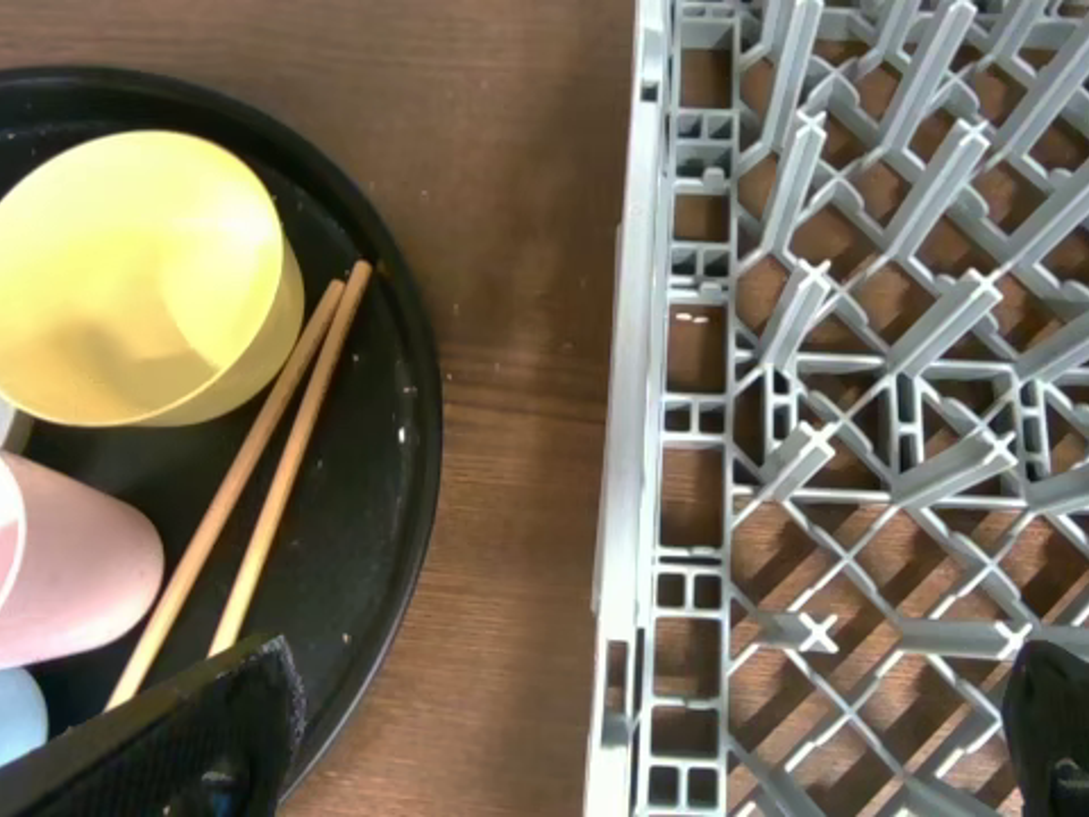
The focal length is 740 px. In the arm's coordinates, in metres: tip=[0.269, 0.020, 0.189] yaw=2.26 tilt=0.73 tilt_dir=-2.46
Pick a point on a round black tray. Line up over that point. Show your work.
Round black tray: pixel (5, 116)
Spot straight below the gripper: (641, 655)
Offset right in the image ≈ -0.300 m
Offset up in the image ≈ 0.233 m
Image right, in the arm's axes = (cos(yaw), sin(yaw)) = (cos(2.26), sin(2.26)) = (-0.636, 0.772)
Image up, in the arm's axes = (-sin(yaw), cos(yaw)) = (-0.772, -0.636)
Move = offset right * image right + offset up * image up = -0.300 * (-0.636, 0.772) + 0.233 * (-0.772, -0.636) = (0.011, -0.380) m
New position = tip + move = (0.269, 0.020) + (0.011, -0.380) = (0.280, -0.360) m
Length of the move = sqrt(0.011^2 + (-0.380)^2) = 0.380 m
Already lined up (within 0.02 m)? 0.380 >= 0.02, so no
